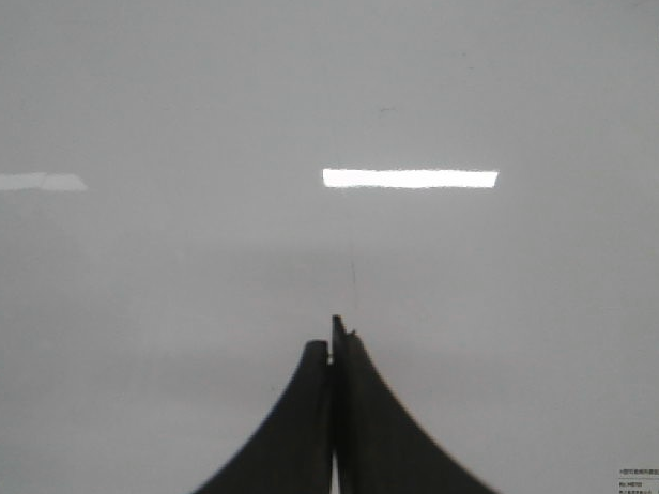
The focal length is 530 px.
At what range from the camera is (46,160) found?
1.069 ft

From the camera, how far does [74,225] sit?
0.327 metres

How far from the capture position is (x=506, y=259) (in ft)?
0.997

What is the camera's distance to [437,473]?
6.7cm

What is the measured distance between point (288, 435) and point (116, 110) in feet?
0.957

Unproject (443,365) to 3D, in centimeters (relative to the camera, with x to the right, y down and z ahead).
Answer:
(6.6, 6.9, 31.0)

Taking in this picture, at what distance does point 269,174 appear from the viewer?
12.30 inches

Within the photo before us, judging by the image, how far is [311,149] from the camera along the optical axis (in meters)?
0.309

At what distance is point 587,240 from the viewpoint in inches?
11.82

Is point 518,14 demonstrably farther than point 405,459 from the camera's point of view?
Yes

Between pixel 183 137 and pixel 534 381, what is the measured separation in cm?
25.0

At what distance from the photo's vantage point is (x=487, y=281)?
306 mm

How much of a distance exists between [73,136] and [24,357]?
141 mm

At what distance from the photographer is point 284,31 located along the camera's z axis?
0.309m

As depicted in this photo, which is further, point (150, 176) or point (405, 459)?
point (150, 176)

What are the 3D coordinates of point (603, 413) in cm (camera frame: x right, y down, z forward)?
(15.3, 9.3, 30.1)

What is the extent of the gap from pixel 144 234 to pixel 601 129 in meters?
0.273

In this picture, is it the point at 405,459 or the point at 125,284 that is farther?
the point at 125,284

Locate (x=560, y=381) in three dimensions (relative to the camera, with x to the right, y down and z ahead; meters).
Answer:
(0.131, 0.076, 0.305)

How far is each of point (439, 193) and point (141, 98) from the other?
0.186 meters

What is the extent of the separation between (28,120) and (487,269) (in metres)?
0.292
